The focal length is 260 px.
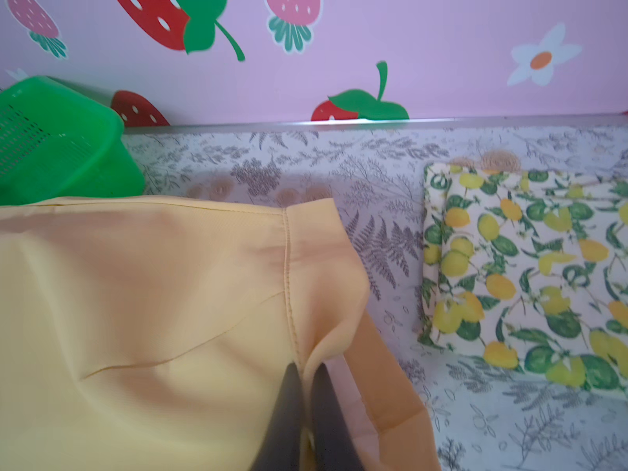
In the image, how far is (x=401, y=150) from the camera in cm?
35.2

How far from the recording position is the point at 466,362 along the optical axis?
0.232 metres

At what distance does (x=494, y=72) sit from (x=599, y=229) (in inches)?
7.81

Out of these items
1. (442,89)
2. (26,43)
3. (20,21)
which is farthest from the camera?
(26,43)

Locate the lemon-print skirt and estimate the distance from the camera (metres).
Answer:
(546, 277), 0.228 metres

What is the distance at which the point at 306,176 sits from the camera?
36.2cm

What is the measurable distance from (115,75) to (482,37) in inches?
21.61

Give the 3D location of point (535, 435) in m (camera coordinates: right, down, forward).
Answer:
(0.165, 0.139, 0.204)

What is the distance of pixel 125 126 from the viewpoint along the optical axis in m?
0.539

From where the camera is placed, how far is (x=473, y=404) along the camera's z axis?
0.219m

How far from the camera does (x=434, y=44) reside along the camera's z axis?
0.310 metres

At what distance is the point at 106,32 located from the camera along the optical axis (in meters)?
0.377

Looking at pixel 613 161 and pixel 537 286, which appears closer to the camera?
pixel 537 286

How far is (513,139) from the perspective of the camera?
0.326 metres

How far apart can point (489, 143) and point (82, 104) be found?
1.853ft

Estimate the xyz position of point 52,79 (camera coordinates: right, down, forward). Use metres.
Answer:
(-0.487, -0.270, 0.472)

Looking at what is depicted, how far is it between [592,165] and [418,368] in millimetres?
282

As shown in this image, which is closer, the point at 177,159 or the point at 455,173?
the point at 455,173
